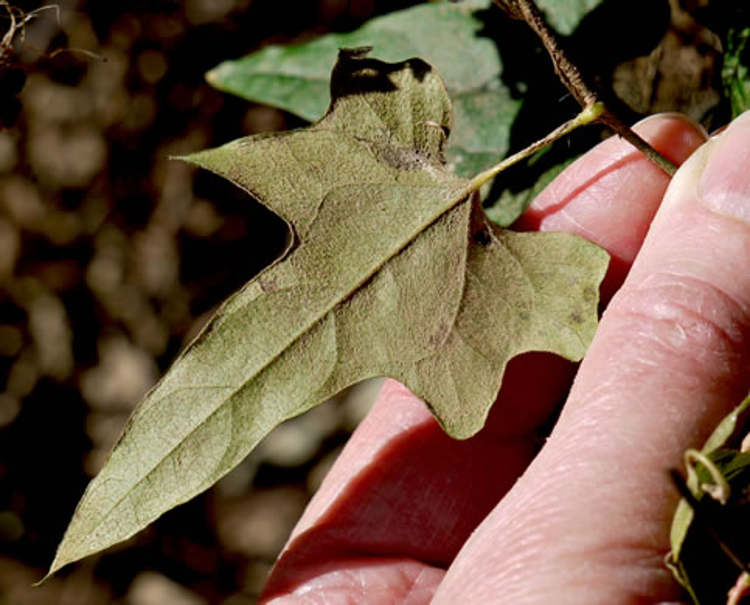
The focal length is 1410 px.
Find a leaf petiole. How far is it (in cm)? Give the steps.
Position in the image: (539, 145)
Endpoints: (469, 186), (603, 106)
Apparent size = √((603 - 469)² + (186 - 106)²) = 156 px
Physical size ≈ 1.9 cm
Depth = focal length × physical size / apparent size = 1410 × 1.9 / 156 = 17.2 cm
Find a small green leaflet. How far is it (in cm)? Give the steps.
Position in the image: (348, 297)
Endpoints: (50, 571), (474, 194)
Apparent size = √((474 - 50)² + (571 - 194)²) = 567 px
Physical size ≈ 7.0 cm
Depth = focal length × physical size / apparent size = 1410 × 7.0 / 567 = 17.4 cm
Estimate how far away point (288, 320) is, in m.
0.17
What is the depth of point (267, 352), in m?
0.17
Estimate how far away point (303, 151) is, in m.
0.18
